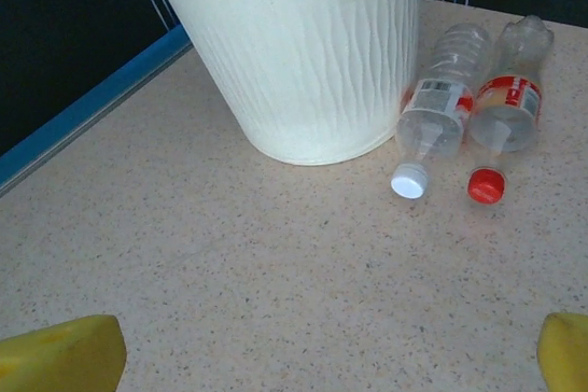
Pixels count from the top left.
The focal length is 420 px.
Q1. In gripper-forward terms, how far away is the cap at pixel x=488, y=183 from the tips? Report lengths in millimetres.
A1. 255 millimetres

Q2. Side offset from my fingertips to the cap at pixel x=488, y=183? Report lengths in millimetres.
A2. 139 millimetres to the right

Q3. Is the small plastic bottle at pixel x=431, y=127 less than 200 millimetres from where the fingers end? Yes or no?
A3. no

